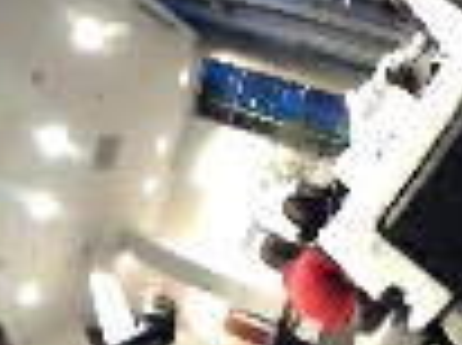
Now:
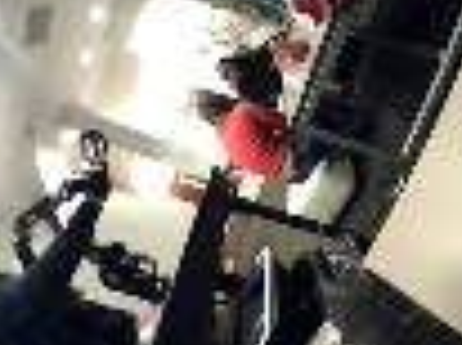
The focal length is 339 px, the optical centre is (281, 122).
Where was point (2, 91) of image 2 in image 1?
[64, 210]
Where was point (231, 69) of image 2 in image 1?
[295, 207]
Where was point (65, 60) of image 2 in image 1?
[129, 188]
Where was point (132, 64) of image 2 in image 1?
[194, 197]
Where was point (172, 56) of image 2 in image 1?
[234, 190]
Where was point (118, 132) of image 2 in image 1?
[176, 264]
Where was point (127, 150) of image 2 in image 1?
[184, 283]
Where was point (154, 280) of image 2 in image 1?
out of view
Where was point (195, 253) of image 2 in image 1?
out of view
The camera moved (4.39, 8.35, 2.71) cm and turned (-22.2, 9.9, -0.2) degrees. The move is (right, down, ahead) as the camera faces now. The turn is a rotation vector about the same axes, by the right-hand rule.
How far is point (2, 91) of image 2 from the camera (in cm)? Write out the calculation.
Match in image 1: (64, 210)
Lens distortion: too large to triangulate
Estimated depth ≈ 384.0 cm
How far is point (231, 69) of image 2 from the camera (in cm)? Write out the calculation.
Match in image 1: (295, 207)
Lens distortion: small
Corrected for the turn = (295, 207) rotated by (22.2, -9.9, 0.2) degrees = (236, 73)
Shift in x = 236 - 231 = 5 px, too small to triangulate
Estimated depth ≈ 266.4 cm
